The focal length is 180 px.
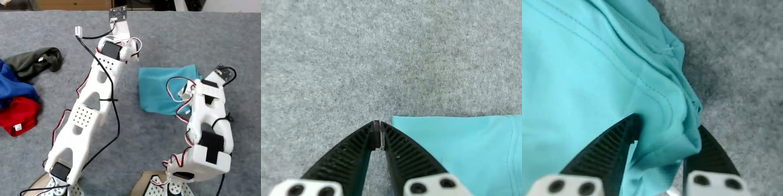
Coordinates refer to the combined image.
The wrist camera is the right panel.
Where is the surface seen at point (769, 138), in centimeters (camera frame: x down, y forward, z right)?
(2.8, 12.0, 7.7)

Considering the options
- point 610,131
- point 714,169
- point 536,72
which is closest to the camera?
point 714,169

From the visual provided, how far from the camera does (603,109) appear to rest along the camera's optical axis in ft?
0.41

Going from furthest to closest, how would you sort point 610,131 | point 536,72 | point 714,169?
point 536,72 > point 610,131 > point 714,169

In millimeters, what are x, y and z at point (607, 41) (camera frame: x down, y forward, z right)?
(-31, 107, -24)

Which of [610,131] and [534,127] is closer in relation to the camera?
[610,131]

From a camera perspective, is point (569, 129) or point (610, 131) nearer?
point (610, 131)

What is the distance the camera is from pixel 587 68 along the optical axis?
0.381 ft

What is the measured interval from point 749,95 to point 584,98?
105 millimetres

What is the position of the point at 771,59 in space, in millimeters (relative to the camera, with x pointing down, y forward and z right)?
(-21, 106, 69)

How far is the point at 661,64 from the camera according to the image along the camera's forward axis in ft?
0.35

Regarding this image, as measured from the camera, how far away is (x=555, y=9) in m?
0.11

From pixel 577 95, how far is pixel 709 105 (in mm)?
87

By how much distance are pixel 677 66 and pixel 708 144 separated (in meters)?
0.05

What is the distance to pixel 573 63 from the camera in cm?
11.7

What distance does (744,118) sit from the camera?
0.390 ft

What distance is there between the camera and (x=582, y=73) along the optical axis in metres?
0.12

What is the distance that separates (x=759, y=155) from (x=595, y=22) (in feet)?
0.44

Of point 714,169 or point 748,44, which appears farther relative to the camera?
point 748,44

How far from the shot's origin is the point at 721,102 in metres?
0.12

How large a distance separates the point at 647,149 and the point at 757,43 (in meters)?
0.09

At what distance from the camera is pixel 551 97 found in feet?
0.42
